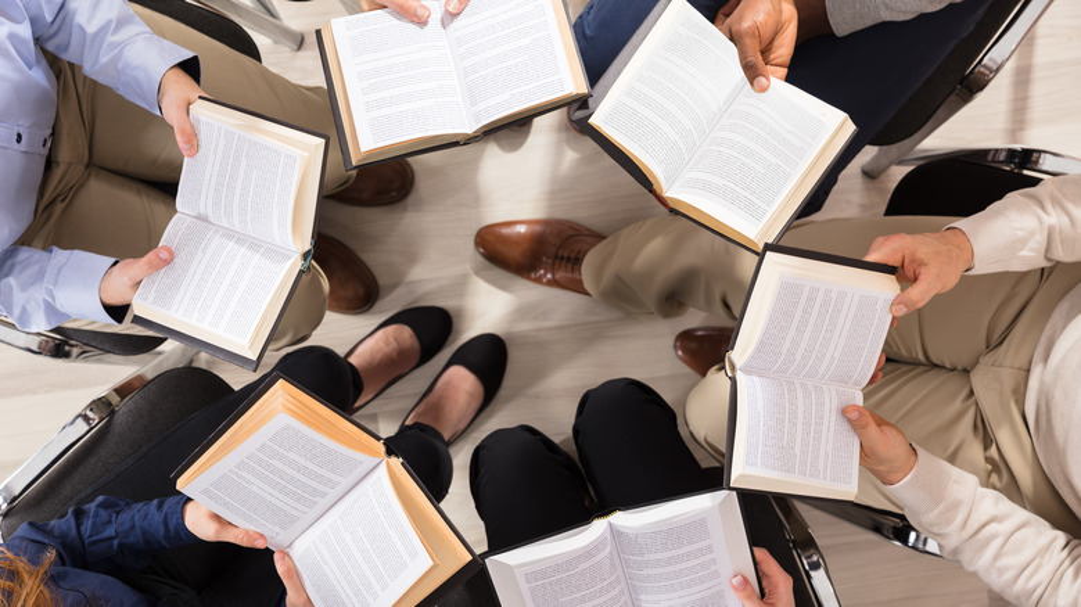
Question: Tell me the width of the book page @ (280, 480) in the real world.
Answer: Around 0.132 metres, I'd say.

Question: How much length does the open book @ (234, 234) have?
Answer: I'd guess 0.285 metres.

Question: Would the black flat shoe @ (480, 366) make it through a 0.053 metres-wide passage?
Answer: No

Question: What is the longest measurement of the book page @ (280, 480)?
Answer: Best guess, 0.219 metres.

